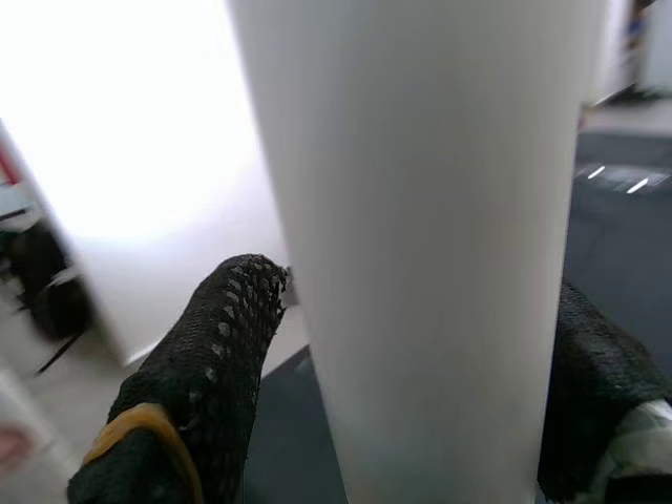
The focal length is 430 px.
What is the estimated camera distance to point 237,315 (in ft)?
0.241

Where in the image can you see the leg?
[421,242]

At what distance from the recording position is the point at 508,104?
4.9 cm

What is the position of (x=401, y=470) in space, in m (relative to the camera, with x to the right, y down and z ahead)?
(0.009, 0.032, 0.060)

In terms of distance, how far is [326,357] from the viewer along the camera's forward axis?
0.201 feet

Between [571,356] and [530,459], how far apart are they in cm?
1.6

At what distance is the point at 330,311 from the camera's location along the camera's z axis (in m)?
0.058

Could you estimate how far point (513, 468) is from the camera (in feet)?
0.195

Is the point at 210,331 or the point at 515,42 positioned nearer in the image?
the point at 515,42

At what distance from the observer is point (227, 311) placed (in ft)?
0.236

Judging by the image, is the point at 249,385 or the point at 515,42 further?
the point at 249,385

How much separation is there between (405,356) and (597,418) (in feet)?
0.088

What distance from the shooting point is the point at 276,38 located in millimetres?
51

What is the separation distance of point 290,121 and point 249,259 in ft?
0.142

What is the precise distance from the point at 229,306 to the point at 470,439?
0.044 meters

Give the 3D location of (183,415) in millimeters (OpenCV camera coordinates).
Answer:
(-23, 25, 61)

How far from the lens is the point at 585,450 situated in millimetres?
57
